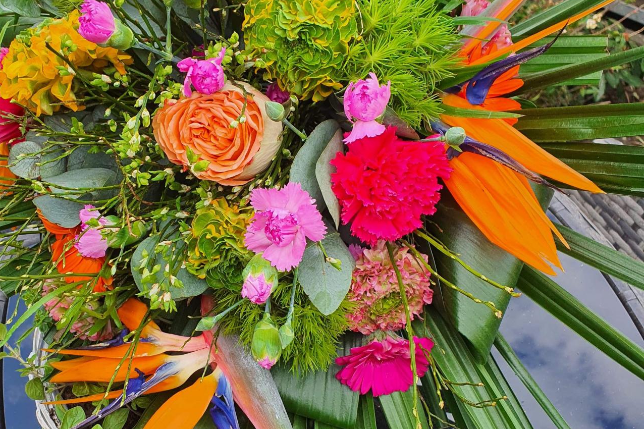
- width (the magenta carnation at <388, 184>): 2.6 inches.
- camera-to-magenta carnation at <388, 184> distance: 17.8 inches.
